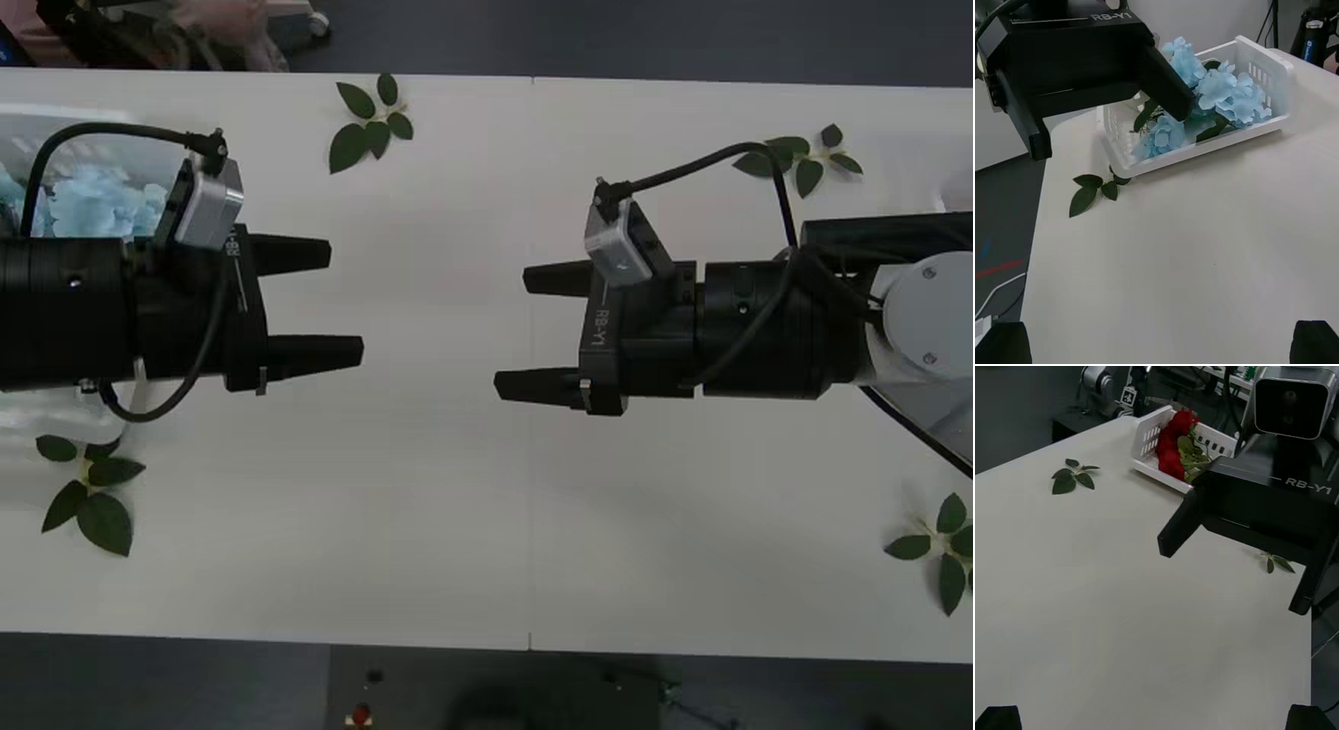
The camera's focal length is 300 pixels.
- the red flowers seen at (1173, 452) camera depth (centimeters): 77
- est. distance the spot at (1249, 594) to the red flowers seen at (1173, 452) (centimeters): 41
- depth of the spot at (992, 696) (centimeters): 32
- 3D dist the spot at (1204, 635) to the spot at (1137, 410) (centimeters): 198
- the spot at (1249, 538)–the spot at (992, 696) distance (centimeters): 33
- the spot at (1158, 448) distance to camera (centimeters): 87
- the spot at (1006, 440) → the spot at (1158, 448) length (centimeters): 188
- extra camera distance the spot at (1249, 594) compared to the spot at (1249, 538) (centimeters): 35
